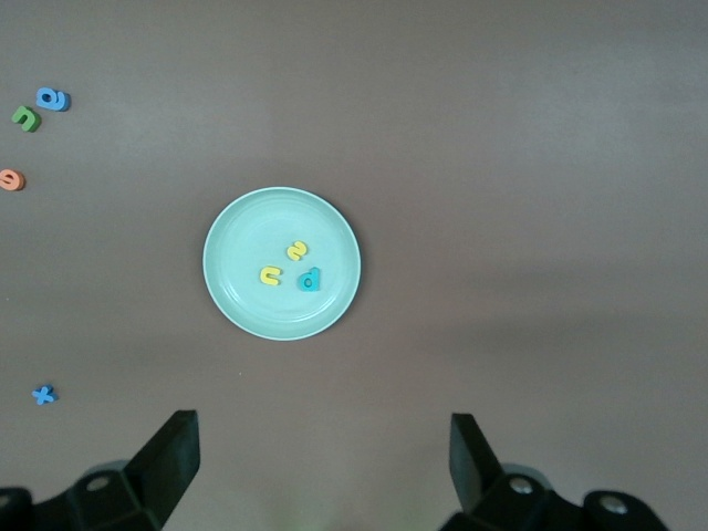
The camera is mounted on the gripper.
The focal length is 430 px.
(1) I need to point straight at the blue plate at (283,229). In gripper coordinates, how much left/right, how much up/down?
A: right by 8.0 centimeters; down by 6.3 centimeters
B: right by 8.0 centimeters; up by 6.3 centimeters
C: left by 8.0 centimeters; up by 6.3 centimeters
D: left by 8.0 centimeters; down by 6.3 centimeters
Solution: C: left by 8.0 centimeters; up by 6.3 centimeters
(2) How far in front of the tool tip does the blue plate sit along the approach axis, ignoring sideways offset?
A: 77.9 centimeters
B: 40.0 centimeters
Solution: B: 40.0 centimeters
